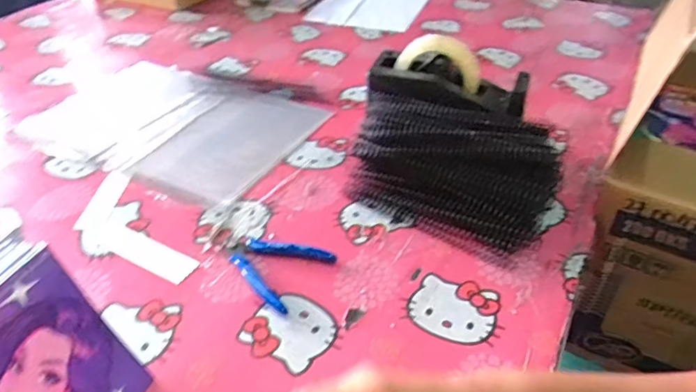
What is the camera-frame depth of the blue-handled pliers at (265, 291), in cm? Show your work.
Edges: (210, 237), (287, 311)
Real span across the view ≈ 10.9 cm
Span in the image = sqrt((287 - 210)^2 + (311 - 237)^2) = 107 px
Focal length ≈ 530 px
Depth = focal length * real span / span in the image = 530 * 10.9 / 107 = 54.0 cm
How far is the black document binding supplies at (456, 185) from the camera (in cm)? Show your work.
Edges: (353, 147), (551, 203)
Real span across the view ≈ 23.6 cm
Span in the image = sqrt((551 - 353)^2 + (203 - 147)^2) = 206 px
Depth = focal length * real span / span in the image = 530 * 23.6 / 206 = 60.7 cm
